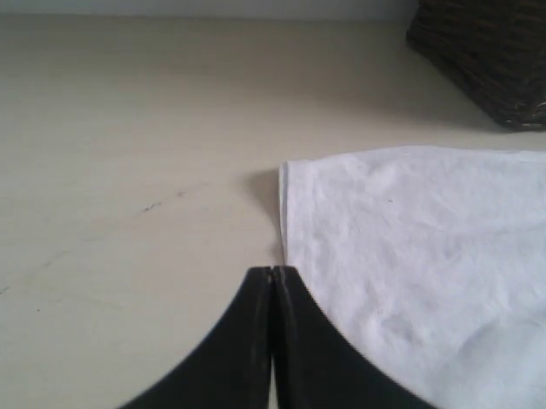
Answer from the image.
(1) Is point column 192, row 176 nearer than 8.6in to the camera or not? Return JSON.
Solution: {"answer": false}
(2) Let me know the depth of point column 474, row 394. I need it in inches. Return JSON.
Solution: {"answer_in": 10}
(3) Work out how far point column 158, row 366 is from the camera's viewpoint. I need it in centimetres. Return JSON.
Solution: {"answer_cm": 25}
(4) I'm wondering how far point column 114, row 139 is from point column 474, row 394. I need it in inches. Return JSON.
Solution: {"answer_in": 13}
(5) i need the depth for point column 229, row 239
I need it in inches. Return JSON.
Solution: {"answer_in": 12}
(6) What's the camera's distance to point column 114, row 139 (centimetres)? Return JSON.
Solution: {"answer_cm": 38}
